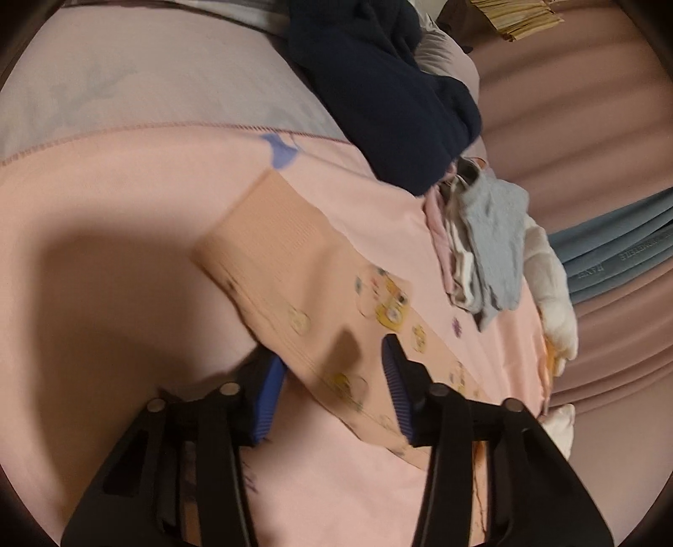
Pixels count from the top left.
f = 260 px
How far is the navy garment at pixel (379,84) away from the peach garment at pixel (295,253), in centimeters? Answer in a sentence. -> The distance from the navy garment at pixel (379,84) to the peach garment at pixel (295,253) is 19.3 cm.
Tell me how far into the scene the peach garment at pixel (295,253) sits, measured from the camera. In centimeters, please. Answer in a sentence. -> The distance from the camera to the peach garment at pixel (295,253) is 13.8 cm.
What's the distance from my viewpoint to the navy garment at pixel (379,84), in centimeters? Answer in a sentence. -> The picture puts the navy garment at pixel (379,84) at a depth of 19.8 cm.
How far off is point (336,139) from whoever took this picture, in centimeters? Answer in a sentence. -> In this image, the depth of point (336,139) is roughly 20.9 cm.
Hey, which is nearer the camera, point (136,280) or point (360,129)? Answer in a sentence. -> In the comparison between point (136,280) and point (360,129), the closer to the camera is point (136,280).
